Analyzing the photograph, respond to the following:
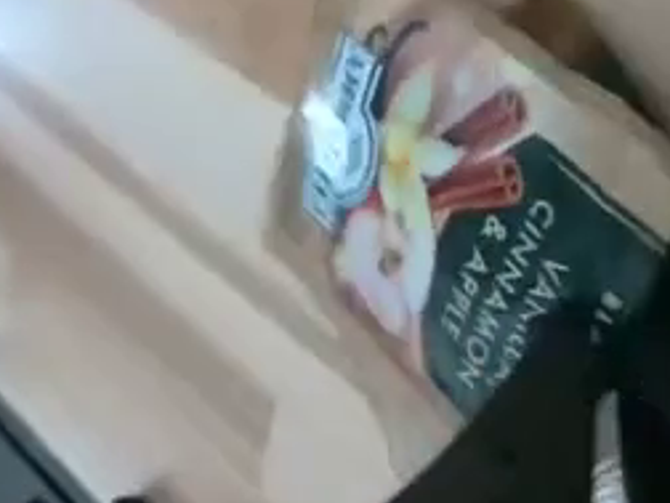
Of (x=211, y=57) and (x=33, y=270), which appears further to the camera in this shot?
(x=33, y=270)

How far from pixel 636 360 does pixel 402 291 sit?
49 mm

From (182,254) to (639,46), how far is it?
0.381 ft

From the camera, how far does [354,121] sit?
13.5 centimetres

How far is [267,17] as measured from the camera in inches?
6.17

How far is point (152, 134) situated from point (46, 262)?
6.5 cm

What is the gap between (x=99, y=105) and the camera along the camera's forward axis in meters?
0.202

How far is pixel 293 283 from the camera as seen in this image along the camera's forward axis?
17.1cm

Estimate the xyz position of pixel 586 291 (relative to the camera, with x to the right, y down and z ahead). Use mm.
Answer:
(31, 5, 105)

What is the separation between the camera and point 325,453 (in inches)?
7.04

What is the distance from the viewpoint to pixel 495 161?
0.375 ft

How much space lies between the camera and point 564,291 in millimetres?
108

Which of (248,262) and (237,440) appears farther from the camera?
(237,440)

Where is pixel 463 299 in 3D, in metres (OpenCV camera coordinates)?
(0.018, 0.007, 0.122)

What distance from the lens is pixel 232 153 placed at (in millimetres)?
174

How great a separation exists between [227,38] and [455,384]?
0.263 feet

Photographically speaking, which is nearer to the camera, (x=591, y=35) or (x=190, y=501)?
(x=591, y=35)
